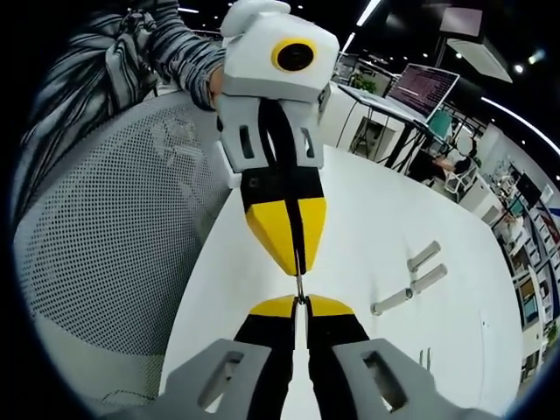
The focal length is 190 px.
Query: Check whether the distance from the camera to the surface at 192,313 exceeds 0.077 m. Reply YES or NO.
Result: YES
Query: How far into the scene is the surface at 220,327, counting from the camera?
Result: around 0.151 m
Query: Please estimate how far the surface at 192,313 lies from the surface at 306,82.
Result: around 0.230 m
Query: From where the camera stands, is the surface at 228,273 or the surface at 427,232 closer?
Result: the surface at 228,273
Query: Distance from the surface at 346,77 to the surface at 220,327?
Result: around 4.322 m
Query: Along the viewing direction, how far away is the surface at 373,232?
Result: around 0.295 m
